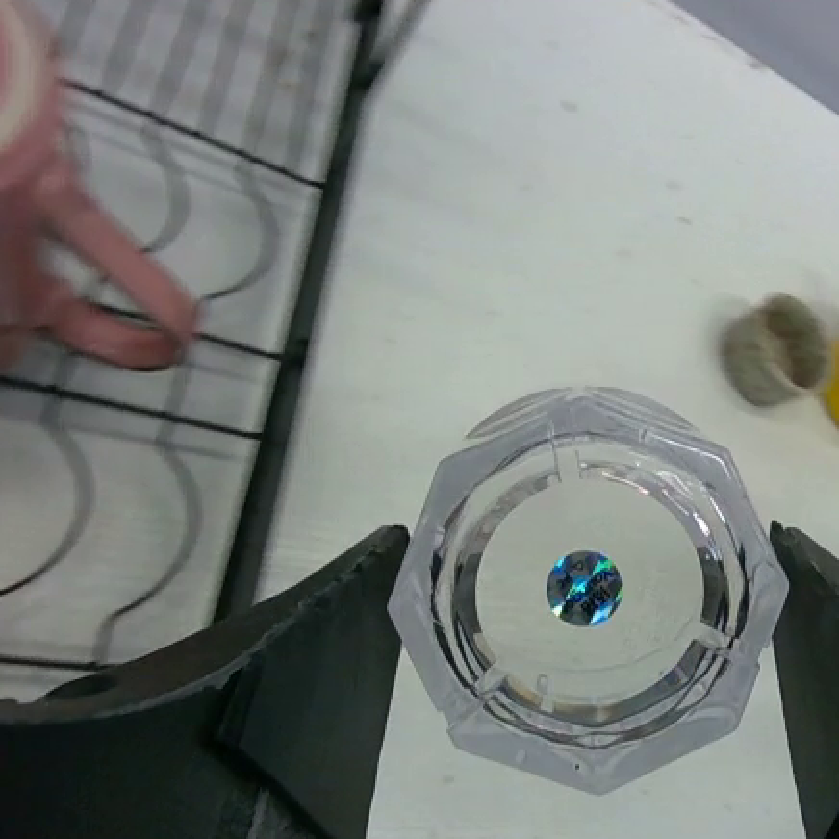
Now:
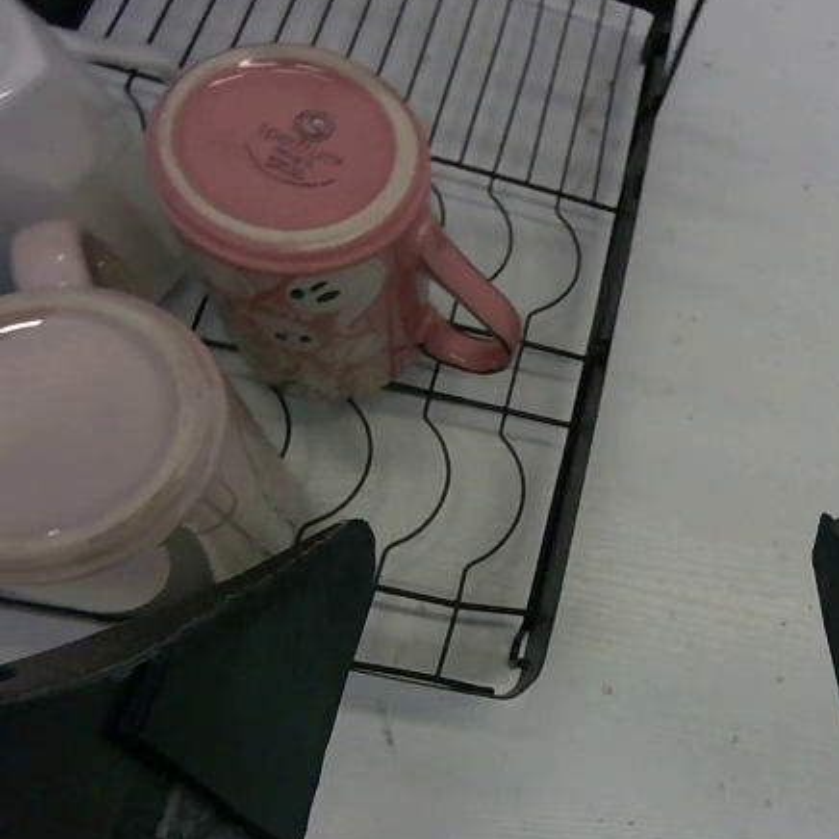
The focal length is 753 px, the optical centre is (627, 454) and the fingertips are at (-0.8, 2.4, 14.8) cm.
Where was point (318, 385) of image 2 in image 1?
out of view
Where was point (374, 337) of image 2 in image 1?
out of view
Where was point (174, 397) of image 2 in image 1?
out of view
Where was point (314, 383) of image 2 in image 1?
out of view
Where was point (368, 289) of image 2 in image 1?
out of view
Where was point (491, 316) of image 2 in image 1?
[153, 298]
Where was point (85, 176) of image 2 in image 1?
out of view
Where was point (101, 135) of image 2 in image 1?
out of view
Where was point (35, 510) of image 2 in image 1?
out of view
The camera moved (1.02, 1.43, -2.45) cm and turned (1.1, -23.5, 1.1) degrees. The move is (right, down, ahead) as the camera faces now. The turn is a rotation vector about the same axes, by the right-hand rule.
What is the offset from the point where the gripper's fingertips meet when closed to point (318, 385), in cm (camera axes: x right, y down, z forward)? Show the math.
Match in image 1: out of view, so can't triangulate
Estimated depth ≈ 31.0 cm
Right of the camera = (x - centre x) × depth / focal length = (318 - 627) × 31.0 / 753 = -12.7 cm
Down from the camera = (y - centre y) × depth / focal length = (385 - 454) × 31.0 / 753 = -2.8 cm
Offset = (right, down, depth) - fingertips = (-12.7, -2.8, 31.0) - (-0.8, 2.4, 14.8) = (-11.9, -5.2, 16.2) cm
Between the fingers? no
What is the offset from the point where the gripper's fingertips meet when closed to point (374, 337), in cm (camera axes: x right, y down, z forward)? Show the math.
Match in image 1: out of view, so can't triangulate
Estimated depth ≈ 28.7 cm
Right of the camera = (x - centre x) × depth / focal length = (374 - 627) × 28.7 / 753 = -9.6 cm
Down from the camera = (y - centre y) × depth / focal length = (337 - 454) × 28.7 / 753 = -4.5 cm
Offset = (right, down, depth) - fingertips = (-9.6, -4.5, 28.7) - (-0.8, 2.4, 14.8) = (-8.8, -6.9, 13.9) cm
Between the fingers? no
